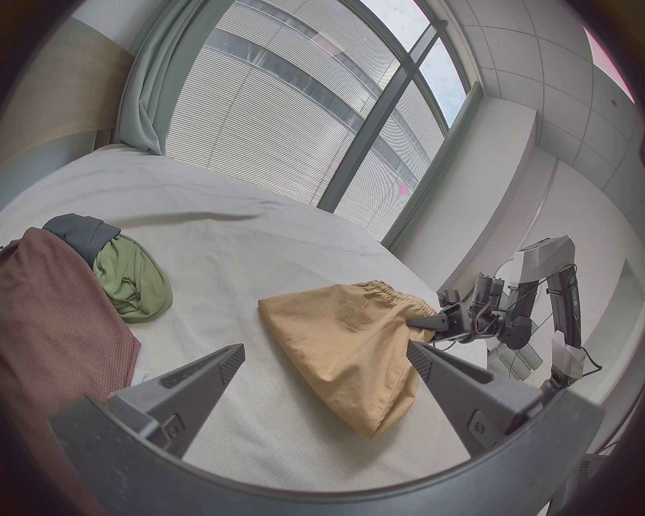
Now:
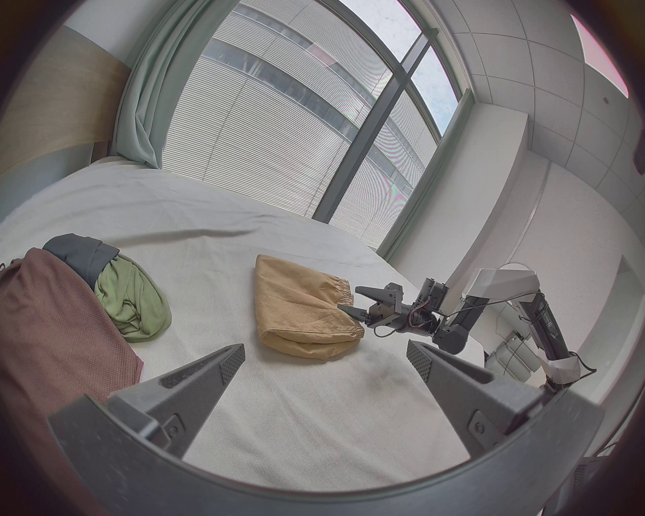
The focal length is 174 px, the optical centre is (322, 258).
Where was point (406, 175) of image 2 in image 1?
[411, 167]
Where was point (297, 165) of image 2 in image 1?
[302, 154]
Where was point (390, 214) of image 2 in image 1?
[395, 206]
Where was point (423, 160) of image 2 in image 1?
[429, 153]
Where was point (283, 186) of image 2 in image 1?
[287, 176]
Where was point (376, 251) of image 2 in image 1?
[381, 242]
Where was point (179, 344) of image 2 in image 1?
[180, 325]
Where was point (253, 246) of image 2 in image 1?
[258, 230]
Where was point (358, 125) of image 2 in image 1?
[363, 116]
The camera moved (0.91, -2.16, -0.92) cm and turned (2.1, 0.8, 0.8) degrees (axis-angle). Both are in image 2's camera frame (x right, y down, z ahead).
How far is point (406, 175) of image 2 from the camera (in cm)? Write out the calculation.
In image 1: (411, 167)
Lens distortion: too large to triangulate
Depth by eye ≈ 170.4 cm
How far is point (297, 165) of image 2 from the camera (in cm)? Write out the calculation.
In image 1: (302, 154)
Lens distortion: too large to triangulate
Depth by eye ≈ 118.7 cm
